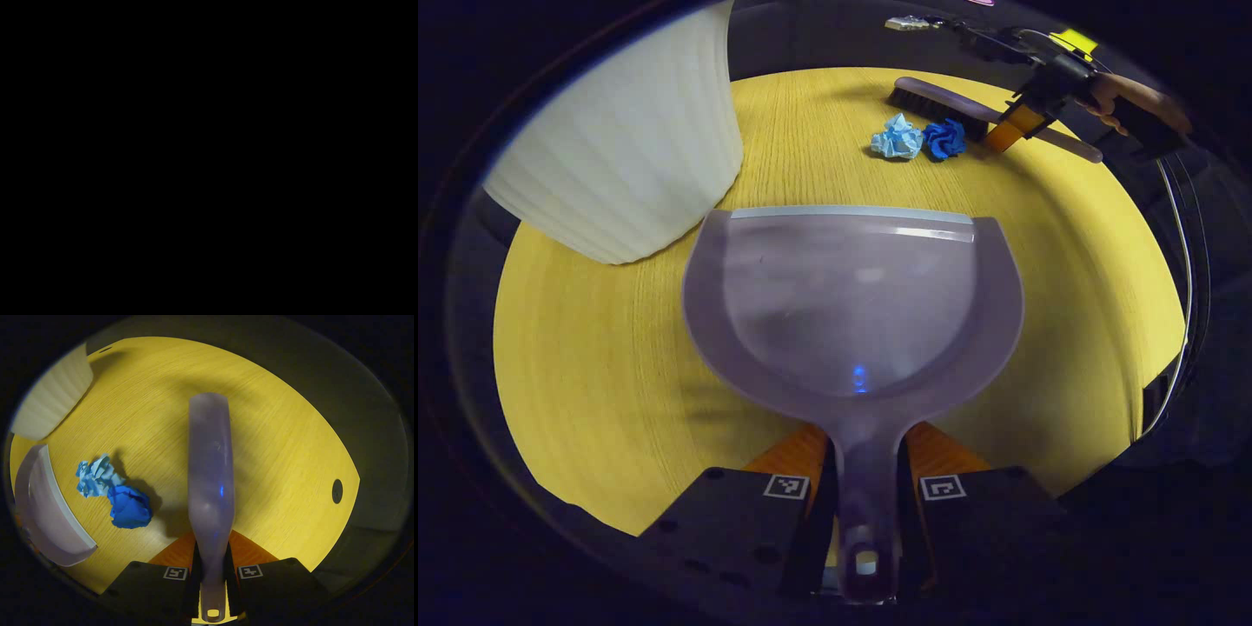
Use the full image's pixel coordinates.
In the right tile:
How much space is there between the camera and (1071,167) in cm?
22.3

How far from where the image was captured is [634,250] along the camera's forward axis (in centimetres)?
16.0

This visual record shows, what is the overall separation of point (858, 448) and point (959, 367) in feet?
0.24

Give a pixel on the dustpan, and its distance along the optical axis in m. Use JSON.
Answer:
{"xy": [852, 296], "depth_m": 0.162}

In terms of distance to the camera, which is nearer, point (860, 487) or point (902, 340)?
point (860, 487)

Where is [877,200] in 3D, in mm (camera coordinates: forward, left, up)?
(192, -30, 96)

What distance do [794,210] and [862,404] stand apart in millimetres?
138

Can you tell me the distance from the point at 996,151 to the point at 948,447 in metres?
0.32

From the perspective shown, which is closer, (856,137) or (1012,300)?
(1012,300)

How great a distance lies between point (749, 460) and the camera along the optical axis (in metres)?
0.14

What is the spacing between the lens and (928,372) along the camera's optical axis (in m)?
0.15

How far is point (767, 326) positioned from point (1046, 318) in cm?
19.7

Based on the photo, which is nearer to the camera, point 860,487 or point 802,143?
point 860,487

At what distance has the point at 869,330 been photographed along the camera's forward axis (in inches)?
6.18

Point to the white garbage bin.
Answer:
(622, 165)

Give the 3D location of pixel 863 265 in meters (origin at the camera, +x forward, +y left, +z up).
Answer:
(0.166, -0.017, 0.033)

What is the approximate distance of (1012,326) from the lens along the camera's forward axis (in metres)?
0.13

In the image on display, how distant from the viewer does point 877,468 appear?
0.10 meters

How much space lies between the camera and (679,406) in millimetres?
151
